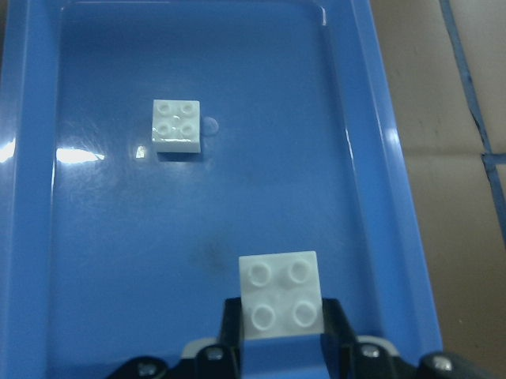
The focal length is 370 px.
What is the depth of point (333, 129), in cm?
28.8
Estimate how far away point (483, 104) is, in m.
0.31
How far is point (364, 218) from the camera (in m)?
0.27
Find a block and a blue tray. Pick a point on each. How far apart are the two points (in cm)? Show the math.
Block: pixel (280, 283), depth ≈ 14.8 cm
Blue tray: pixel (123, 237), depth ≈ 24.9 cm
Difference in the image plane ≈ 9.9 cm
Depth difference = 24.9 - 14.8 = 10.1 cm
Straight-line distance = √(difference in the image plane² + depth difference²) = √(9.9² + 10.1²) = 14.1 cm
